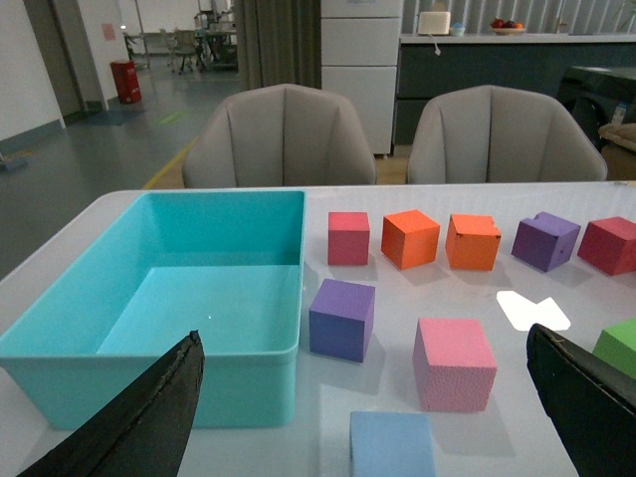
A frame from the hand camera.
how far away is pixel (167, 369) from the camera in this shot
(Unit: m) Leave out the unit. 0.08
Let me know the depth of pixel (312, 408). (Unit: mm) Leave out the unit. 376
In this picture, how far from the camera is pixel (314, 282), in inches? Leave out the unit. 22
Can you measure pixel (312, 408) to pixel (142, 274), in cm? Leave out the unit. 32
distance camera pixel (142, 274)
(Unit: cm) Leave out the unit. 55
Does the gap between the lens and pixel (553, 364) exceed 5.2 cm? yes
